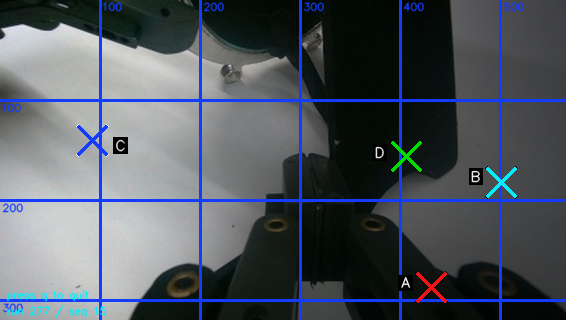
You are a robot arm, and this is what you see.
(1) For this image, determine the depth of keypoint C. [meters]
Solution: 0.144 m
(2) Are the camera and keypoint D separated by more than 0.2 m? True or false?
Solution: False
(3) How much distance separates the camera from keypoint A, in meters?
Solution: 0.047 m
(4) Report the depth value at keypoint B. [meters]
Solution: 0.131 m
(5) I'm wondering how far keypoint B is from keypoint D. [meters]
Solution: 0.055 m
